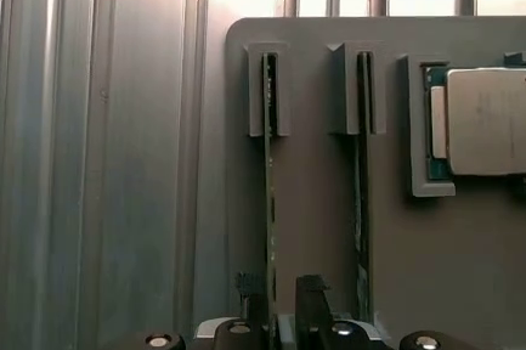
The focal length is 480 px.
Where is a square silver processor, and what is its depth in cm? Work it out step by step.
Position in the image: (493, 113)
Edges: (493, 68), (493, 175)
Span in pixels = 175 - 68 = 107 px
Actual span ≈ 4.2 cm
Depth = focal length * actual span / span in pixels = 480 * 4.2 / 107 = 18.8 cm
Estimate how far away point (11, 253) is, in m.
0.200
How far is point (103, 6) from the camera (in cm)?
20.9
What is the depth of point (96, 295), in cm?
20.0
